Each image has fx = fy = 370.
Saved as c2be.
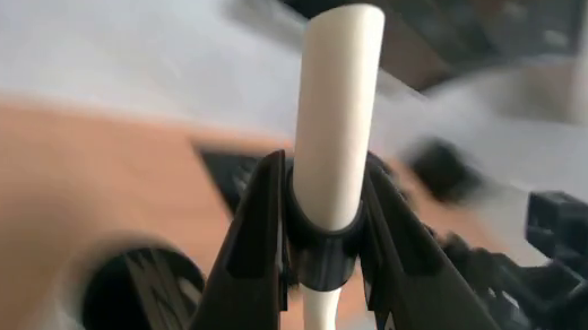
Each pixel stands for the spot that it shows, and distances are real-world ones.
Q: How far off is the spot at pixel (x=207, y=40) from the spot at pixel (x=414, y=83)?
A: 23.9 inches
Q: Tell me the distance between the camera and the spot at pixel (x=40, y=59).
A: 23.9 inches
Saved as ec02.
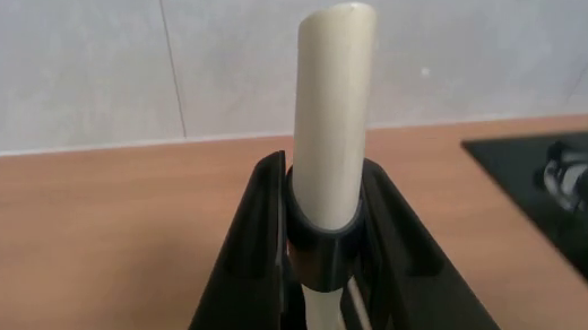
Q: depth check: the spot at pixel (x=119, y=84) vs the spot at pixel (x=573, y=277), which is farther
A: the spot at pixel (x=119, y=84)
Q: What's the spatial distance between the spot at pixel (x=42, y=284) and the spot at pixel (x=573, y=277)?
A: 26.2 inches
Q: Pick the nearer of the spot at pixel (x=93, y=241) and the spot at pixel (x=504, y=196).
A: the spot at pixel (x=93, y=241)
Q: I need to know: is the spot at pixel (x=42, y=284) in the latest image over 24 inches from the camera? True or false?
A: false
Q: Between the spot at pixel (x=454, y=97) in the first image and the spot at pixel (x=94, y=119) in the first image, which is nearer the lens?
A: the spot at pixel (x=94, y=119) in the first image
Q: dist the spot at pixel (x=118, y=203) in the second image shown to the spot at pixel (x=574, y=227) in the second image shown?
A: 26.6 inches
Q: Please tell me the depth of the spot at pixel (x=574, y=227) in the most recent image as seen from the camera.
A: 21.4 inches
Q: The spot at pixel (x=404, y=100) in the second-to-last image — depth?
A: 50.8 inches
